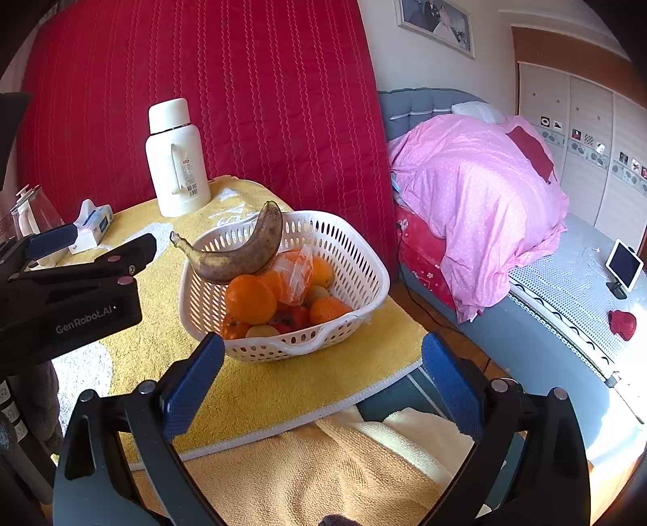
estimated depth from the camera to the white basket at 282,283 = 8in
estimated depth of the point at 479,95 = 65in
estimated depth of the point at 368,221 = 45in
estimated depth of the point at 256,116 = 32in
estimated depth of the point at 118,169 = 25in
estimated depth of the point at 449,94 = 54in
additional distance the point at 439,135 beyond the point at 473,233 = 12in
